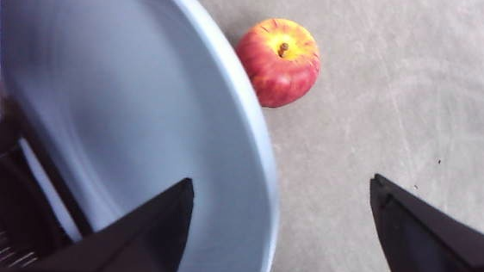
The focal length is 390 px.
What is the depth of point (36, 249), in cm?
24.7
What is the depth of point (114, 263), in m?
0.081
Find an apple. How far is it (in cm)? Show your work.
Pixel: (277, 61)
Edge pixels: (263, 20), (299, 97)
Size in pixels = √((299 - 263)² + (97 - 20)²) = 85 px
Actual size ≈ 7.4 cm
Depth = focal length · actual size / size in pixels = 390 · 7.4 / 85 = 34.0 cm
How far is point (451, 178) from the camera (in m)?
0.463
